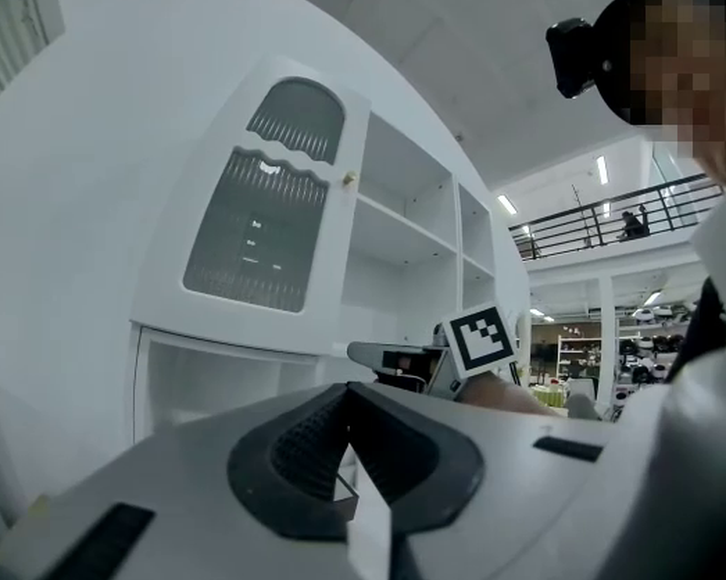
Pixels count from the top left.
The camera is separated from the door located at (263, 218) by 28.7 cm.
The distance from the camera to the spot at pixel (213, 330) is 23.6 cm.
Comparing the spot at pixel (317, 267) and the spot at pixel (478, 151), the smaller distance from the camera belongs to the spot at pixel (317, 267).
The spot at pixel (525, 315) sits 175.4 cm from the camera.
The spot at pixel (525, 315) and the door located at (263, 218) sit about 227.1 cm from each other.
The spot at pixel (317, 267) lies at a distance from the spot at pixel (215, 197) of about 19.0 cm.
Of the spot at pixel (174, 206) and the spot at pixel (354, 160), the lower depth value goes to the spot at pixel (174, 206).
The spot at pixel (215, 197) lies at roughly 24.5 cm from the camera.
